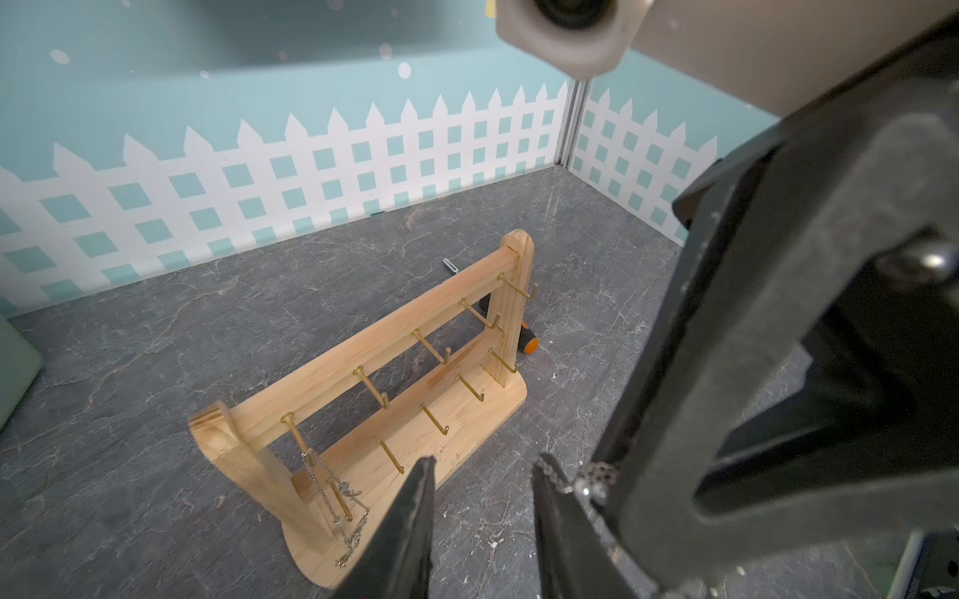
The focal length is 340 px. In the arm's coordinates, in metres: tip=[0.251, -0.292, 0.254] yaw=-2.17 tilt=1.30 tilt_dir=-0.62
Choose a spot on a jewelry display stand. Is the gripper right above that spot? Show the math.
Jewelry display stand: pixel (394, 331)
Where the gripper would land: below the picture
Gap right in the picture ≈ -0.051 m
Gap up in the picture ≈ 0.098 m
Picture right, in the arm's axes = (cos(yaw), sin(yaw)) = (cos(-2.17), sin(-2.17)) = (-0.564, -0.826)
Picture up, in the arm's axes = (-sin(yaw), cos(yaw)) = (0.826, -0.564)
Move = gap right × picture right + gap up × picture up = -0.051 × (-0.564, -0.826) + 0.098 × (0.826, -0.564) = (0.110, -0.013) m
Goal = tip + move = (0.251, -0.292) + (0.110, -0.013) = (0.361, -0.305) m
Distance to move = √(0.110² + (-0.013)²) = 0.111 m
Lined up (within 0.02 m)? 0.111 ≥ 0.02, so no
